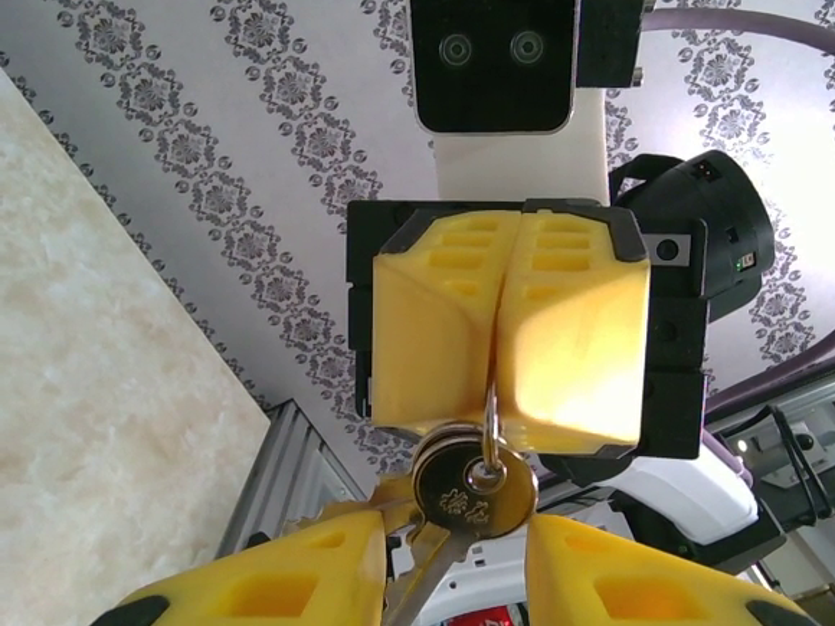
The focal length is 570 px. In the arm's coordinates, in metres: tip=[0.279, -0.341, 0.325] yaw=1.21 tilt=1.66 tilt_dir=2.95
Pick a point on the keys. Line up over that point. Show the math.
Keys: pixel (474, 488)
Where the gripper would land: left of the image
Offset right in the image ≈ -0.009 m, ignoring height (the point only appears right of the landing spot because of the viewpoint)
Offset up in the image ≈ -0.004 m
Image right, in the arm's axes = (cos(yaw), sin(yaw)) = (cos(1.21), sin(1.21)) = (0.353, 0.936)
Image up, in the arm's axes = (-sin(yaw), cos(yaw)) = (-0.936, 0.353)
Move = offset right × image right + offset up × image up = -0.009 × (0.353, 0.936) + (-0.004) × (-0.936, 0.353) = (0.001, -0.010) m
Target = tip + move = (0.279, -0.341) + (0.001, -0.010) = (0.280, -0.351) m
Length of the move = √(0.001² + (-0.010)²) = 0.010 m
Lined up to begin with (within 0.02 m)? 0.010 < 0.02, so yes
